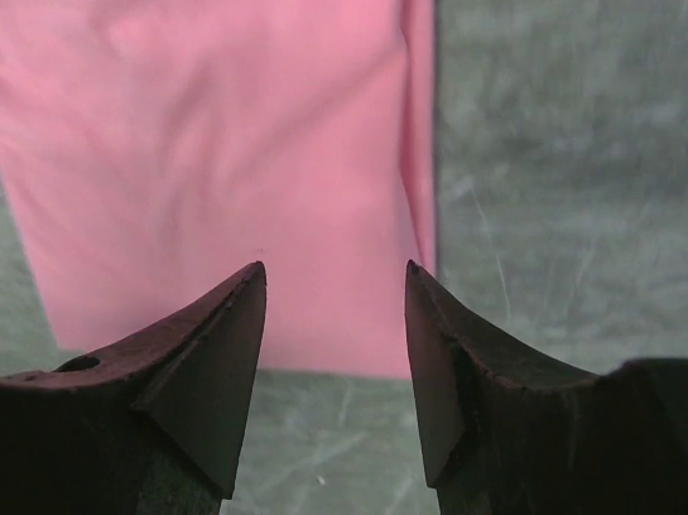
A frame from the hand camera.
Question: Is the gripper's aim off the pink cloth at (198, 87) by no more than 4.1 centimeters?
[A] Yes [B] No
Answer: B

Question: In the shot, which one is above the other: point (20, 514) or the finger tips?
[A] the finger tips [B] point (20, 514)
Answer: A

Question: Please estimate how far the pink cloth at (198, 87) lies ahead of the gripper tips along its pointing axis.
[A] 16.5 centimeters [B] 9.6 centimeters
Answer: B

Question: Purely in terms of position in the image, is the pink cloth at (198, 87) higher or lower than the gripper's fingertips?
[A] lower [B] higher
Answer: B

